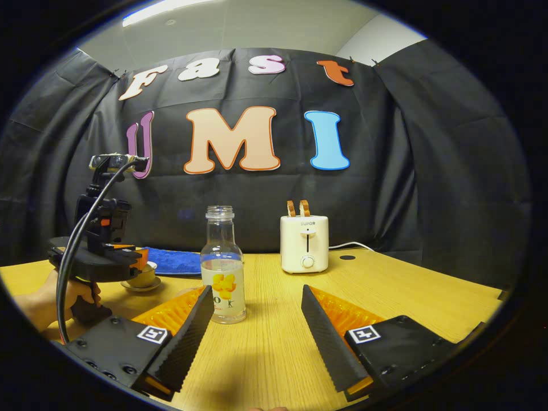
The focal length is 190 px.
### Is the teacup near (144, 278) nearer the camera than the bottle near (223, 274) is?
No.

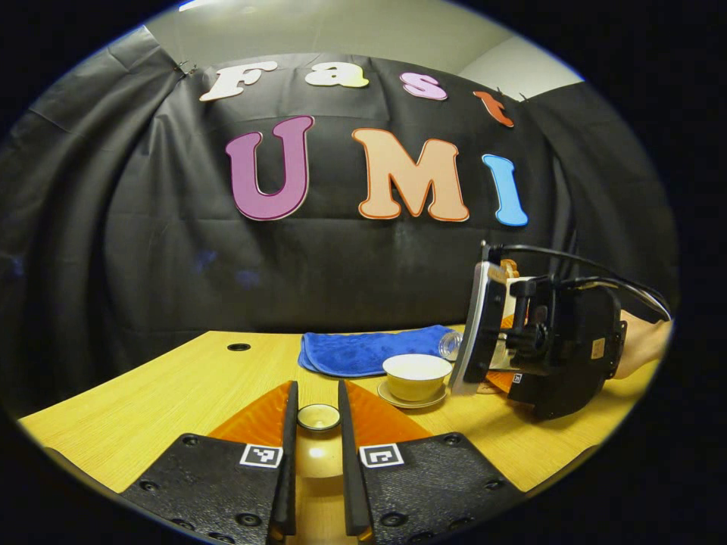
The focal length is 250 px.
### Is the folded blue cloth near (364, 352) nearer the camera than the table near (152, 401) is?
No.

